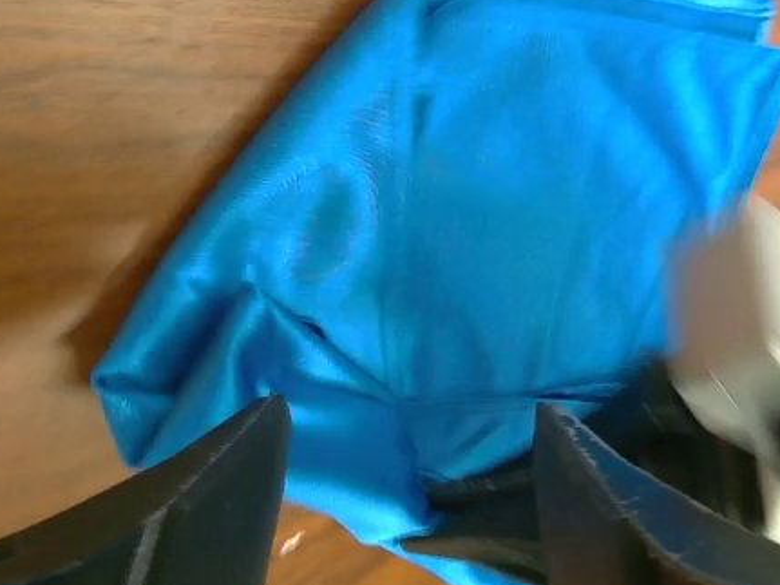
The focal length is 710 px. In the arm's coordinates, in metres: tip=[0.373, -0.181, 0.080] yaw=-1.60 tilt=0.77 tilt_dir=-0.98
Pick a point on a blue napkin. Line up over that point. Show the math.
Blue napkin: pixel (426, 258)
Going straight down, the gripper lands at: (270, 309)
Error right in the image ~ 0.058 m
Error up in the image ~ 0.001 m
Image right, in the arm's axes = (cos(yaw), sin(yaw)) = (cos(-1.60), sin(-1.60)) = (-0.029, -1.000)
Image up, in the arm's axes = (-sin(yaw), cos(yaw)) = (1.000, -0.029)
Move = error right * image right + error up * image up = 0.058 * (-0.029, -1.000) + 0.001 * (1.000, -0.029) = (-0.001, -0.058) m
Target = tip + move = (0.373, -0.181) + (-0.001, -0.058) = (0.372, -0.239) m
Length of the move = sqrt((-0.001)**2 + (-0.058)**2) = 0.058 m
Lined up already (within 0.02 m)? 0.058 >= 0.02, so no
